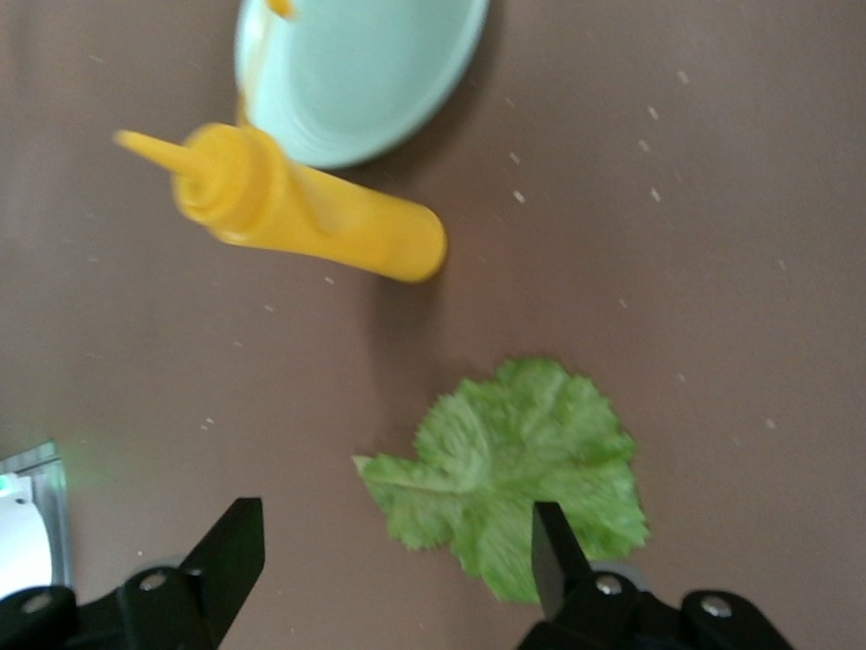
Which is horizontally closer to the right edge of the image, the yellow squeeze bottle at (257, 199) or the leaf?
[A] the leaf
[B] the yellow squeeze bottle
A

Scanning the image from left to right, is the leaf passed before the yellow squeeze bottle at (257, 199)?
[A] no
[B] yes
A

